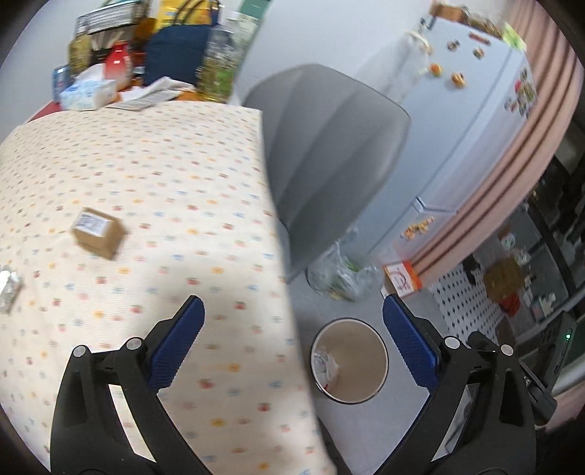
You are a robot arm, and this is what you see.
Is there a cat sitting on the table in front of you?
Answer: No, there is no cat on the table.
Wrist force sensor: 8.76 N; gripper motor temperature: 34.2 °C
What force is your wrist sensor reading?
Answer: It reads 8.76 N.
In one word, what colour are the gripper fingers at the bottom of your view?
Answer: Black
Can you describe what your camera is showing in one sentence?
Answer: A table with a patterned white cloth has a small tan roll on it, with a grey chair, a round bin and a fridge covered in magnets beyond, and black gripper fingers in the foreground.
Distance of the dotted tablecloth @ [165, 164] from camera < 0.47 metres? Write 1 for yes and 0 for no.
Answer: 1
